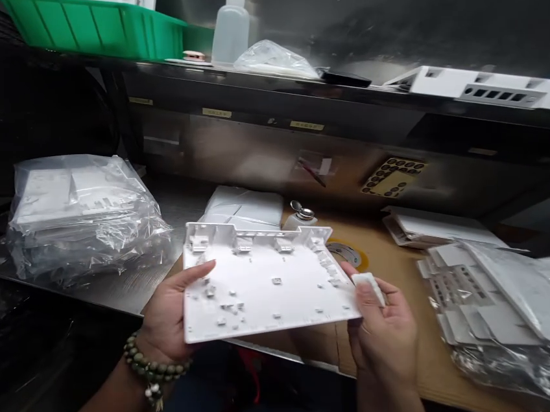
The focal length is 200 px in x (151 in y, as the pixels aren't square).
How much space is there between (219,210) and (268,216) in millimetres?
139

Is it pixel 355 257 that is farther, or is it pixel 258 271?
pixel 355 257

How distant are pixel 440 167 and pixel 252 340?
67.8cm

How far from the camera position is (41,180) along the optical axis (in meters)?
0.27

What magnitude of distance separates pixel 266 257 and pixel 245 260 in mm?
34

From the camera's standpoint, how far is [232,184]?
71.3 cm

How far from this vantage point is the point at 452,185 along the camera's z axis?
2.148 ft

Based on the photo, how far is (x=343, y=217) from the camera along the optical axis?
728mm

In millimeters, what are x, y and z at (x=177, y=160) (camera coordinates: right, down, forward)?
(-359, -227, 709)

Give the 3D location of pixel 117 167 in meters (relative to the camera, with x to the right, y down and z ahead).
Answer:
(-0.297, -0.097, 0.339)

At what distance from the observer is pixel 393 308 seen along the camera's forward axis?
0.882 ft

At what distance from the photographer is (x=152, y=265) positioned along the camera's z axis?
36.6 cm

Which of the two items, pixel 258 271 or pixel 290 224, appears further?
pixel 290 224

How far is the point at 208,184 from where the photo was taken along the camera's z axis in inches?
28.45

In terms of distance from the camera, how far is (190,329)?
0.17 m

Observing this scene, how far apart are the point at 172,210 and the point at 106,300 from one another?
32.2 cm

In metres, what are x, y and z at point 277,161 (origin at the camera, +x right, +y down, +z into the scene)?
(0.003, -0.193, 0.684)

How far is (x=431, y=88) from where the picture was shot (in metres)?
0.34

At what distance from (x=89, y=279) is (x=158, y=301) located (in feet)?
0.88

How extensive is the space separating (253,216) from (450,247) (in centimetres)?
43.1

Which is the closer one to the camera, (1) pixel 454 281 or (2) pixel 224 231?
(2) pixel 224 231
